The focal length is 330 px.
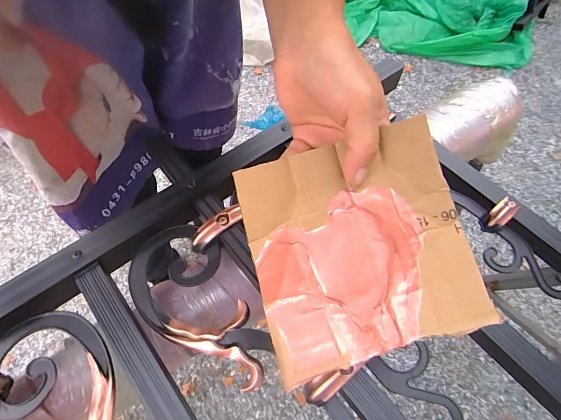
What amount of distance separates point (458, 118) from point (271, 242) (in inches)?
15.91

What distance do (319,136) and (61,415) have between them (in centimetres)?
34.9

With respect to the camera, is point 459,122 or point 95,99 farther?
point 459,122

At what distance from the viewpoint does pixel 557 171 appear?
1353 mm

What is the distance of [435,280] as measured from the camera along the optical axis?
243mm

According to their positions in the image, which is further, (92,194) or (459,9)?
(459,9)

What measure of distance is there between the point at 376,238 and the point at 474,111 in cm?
36.3

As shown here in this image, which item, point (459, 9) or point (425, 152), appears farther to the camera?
point (459, 9)

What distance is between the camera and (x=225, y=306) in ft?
1.210

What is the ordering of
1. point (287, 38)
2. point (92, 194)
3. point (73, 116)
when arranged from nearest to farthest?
point (287, 38)
point (73, 116)
point (92, 194)

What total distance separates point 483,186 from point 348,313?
288 mm

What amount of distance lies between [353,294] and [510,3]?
159.8 centimetres

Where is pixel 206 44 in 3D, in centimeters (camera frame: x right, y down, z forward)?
(-9.9, -22.1, 44.6)

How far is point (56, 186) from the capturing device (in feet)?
1.344

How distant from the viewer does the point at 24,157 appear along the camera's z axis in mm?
362

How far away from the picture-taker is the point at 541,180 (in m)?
1.305

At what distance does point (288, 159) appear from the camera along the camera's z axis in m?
0.248

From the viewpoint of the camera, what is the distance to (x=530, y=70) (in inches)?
57.17

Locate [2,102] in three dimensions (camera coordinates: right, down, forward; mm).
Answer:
(-264, -102, 317)

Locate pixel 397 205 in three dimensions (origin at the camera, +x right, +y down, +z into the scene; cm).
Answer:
(8.9, -0.3, 25.4)

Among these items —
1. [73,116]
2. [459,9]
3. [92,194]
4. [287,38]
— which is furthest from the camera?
[459,9]

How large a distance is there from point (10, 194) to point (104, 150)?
875 millimetres

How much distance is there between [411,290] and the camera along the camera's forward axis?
0.247 m
